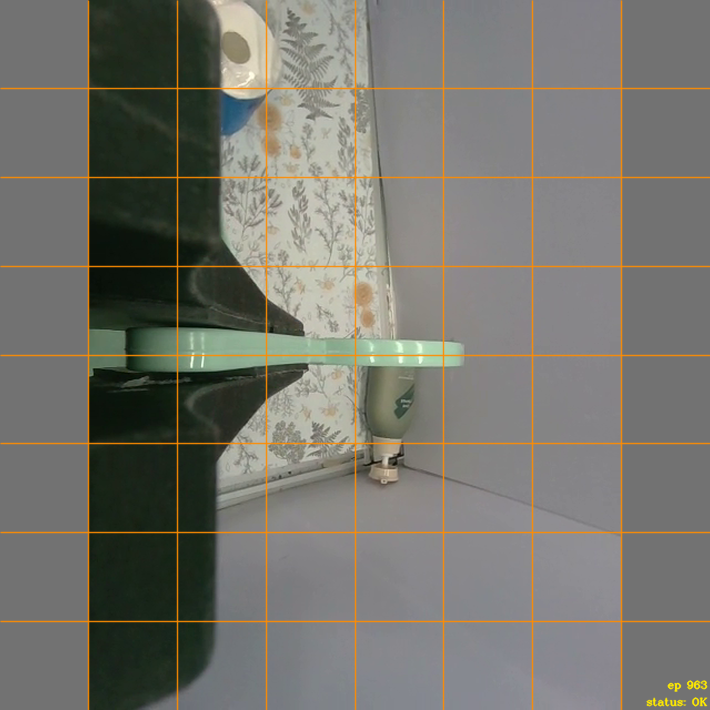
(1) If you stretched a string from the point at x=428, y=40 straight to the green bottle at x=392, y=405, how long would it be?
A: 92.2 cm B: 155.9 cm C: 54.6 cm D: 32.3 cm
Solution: C
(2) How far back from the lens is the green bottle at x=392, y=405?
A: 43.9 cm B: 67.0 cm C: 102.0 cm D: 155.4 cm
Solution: B
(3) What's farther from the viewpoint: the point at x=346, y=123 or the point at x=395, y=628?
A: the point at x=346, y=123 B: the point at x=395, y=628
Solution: A
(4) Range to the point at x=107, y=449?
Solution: 3.2 cm
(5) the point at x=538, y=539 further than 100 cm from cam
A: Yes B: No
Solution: B
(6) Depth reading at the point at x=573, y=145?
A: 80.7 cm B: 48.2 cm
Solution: B
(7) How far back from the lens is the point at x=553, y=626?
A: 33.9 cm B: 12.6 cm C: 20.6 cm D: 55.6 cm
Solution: A
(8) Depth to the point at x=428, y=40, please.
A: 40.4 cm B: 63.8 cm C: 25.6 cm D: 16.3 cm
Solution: B
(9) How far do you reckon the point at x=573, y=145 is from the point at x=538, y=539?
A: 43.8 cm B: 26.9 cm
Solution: A
